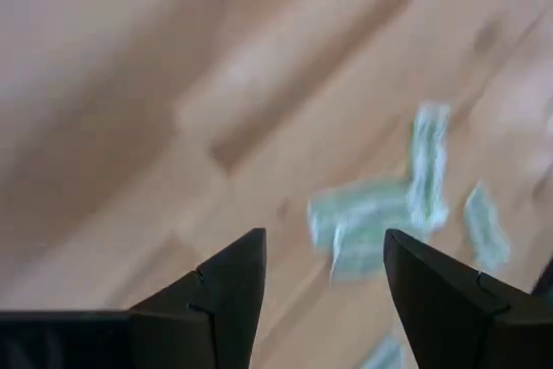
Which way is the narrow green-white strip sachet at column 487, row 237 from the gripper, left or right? Right.
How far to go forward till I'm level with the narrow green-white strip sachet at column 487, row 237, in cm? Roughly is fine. About 18 centimetres, forward only.
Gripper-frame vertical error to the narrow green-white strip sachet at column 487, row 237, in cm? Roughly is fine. It's 9 centimetres down.
